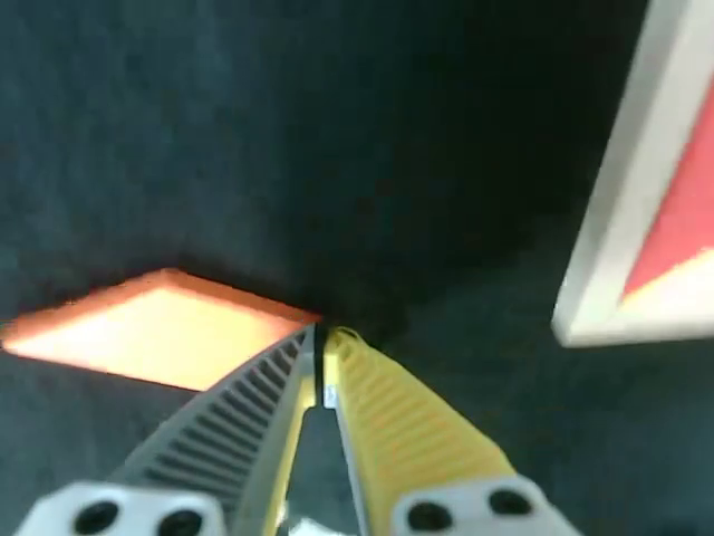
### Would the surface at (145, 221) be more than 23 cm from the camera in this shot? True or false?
false

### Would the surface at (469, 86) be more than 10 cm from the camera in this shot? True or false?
false

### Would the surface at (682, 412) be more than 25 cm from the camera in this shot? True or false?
false

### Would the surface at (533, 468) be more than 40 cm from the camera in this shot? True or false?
false

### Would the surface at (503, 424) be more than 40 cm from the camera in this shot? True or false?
false

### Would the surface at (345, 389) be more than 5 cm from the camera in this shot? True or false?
true

